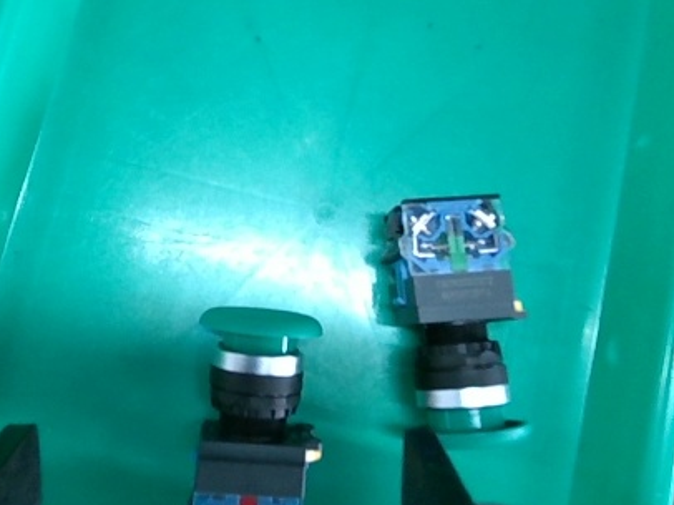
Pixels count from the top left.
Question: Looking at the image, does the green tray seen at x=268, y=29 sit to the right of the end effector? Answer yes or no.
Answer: Yes

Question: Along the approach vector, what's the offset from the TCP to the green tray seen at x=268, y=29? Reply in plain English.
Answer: The along-axis distance from the fingertips to the green tray seen at x=268, y=29 works out to 9.1 centimeters.

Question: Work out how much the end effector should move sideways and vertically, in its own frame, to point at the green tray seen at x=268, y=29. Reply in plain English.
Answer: The sideways and vertical offset from the gripper's axis to the green tray seen at x=268, y=29 is 1.1 centimeters to the right and 11.9 centimeters up.

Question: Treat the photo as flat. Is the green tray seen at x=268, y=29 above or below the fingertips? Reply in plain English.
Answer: In the photo, the green tray seen at x=268, y=29 is above the fingertips.

